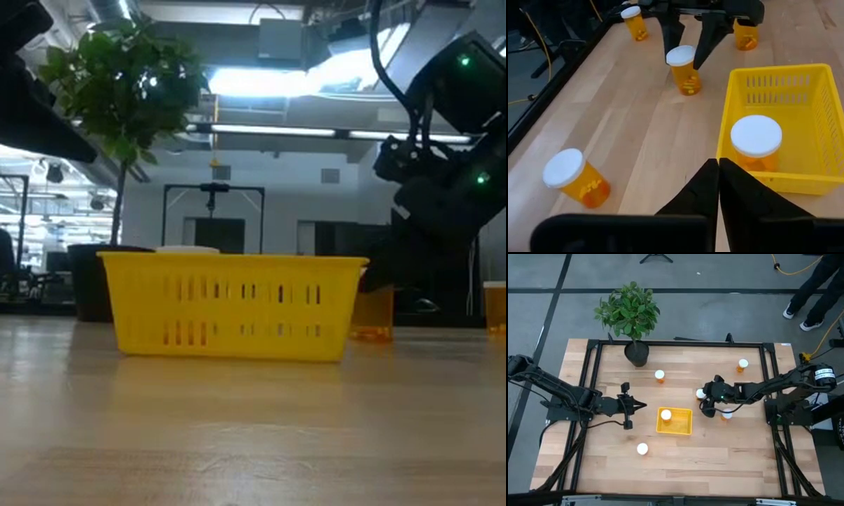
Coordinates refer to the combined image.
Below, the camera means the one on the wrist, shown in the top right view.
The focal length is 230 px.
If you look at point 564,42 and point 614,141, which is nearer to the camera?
point 614,141

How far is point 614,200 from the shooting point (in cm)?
26.9

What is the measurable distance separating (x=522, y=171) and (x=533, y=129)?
0.297 feet

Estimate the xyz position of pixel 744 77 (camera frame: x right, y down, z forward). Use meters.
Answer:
(0.087, -0.061, 0.284)

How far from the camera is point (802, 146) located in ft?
0.814

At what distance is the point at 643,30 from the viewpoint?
0.532 metres

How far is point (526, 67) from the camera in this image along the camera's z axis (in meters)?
2.779

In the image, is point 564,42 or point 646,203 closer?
point 646,203

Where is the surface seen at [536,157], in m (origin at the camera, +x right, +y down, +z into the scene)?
(-0.214, 0.048, 0.358)

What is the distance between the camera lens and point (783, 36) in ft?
1.323

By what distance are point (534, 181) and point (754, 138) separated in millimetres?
303

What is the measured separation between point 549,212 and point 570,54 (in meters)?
0.408

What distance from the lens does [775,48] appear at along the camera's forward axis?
1.268 ft

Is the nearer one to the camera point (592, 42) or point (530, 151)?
point (530, 151)

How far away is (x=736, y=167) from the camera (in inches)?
3.60

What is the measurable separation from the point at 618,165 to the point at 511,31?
4096mm

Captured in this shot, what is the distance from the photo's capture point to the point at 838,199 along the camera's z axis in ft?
0.665
